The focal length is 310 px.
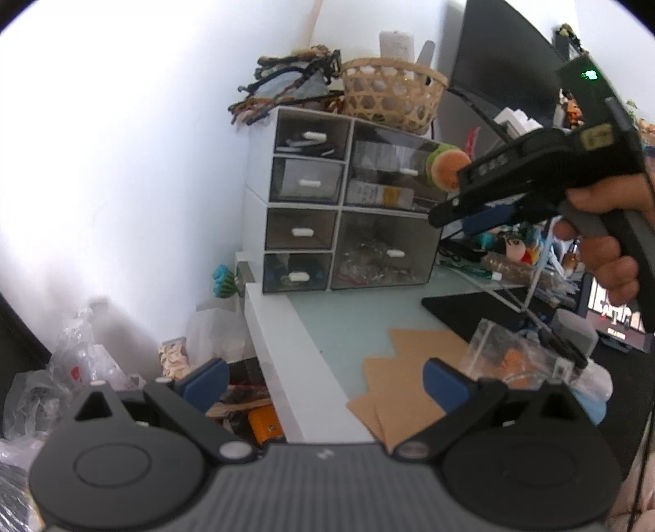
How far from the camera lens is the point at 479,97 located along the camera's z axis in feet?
1.27

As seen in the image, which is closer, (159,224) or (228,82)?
(228,82)

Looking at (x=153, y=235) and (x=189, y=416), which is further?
(x=153, y=235)

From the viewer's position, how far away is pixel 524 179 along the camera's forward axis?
6.13 inches

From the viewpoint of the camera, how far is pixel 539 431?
0.177ft

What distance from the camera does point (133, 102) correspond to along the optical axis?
0.28 meters

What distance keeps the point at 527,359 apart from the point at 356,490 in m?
0.21

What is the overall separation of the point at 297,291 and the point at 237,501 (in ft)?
0.92

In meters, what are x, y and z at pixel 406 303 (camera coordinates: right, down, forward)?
(0.092, 0.017, 0.336)

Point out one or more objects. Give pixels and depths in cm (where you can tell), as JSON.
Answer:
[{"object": "small burger plush", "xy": [447, 165], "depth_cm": 28.8}, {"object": "woven basket", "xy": [392, 94], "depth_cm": 24.4}, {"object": "clear plastic box", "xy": [516, 356]}]

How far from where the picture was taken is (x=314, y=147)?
26.3cm

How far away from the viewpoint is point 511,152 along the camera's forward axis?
151mm

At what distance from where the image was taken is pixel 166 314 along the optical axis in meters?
0.43

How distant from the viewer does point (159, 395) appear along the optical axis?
7.8cm

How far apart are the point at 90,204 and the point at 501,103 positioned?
0.69m

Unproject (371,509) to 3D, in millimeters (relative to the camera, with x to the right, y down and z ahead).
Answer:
(8, 38, 41)

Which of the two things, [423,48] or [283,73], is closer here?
[283,73]

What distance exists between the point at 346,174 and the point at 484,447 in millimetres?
275
